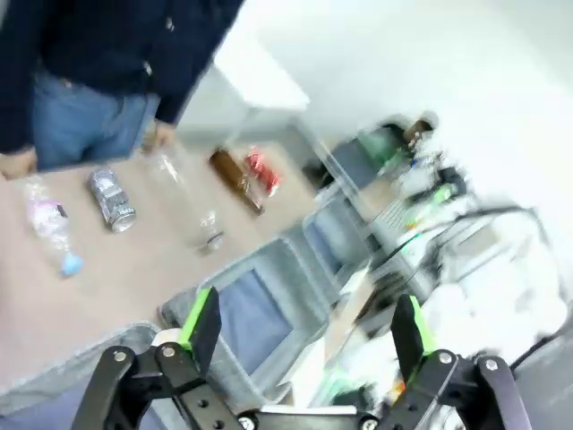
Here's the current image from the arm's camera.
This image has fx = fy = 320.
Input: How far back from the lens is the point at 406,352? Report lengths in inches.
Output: 4.5 in
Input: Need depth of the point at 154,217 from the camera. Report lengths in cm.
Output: 59.4 cm
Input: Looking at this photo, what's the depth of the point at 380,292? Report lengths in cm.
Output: 214.2 cm
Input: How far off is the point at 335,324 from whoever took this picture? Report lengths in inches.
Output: 31.3 in
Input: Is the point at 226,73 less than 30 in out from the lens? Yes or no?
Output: no
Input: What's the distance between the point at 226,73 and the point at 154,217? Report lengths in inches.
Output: 34.0 in
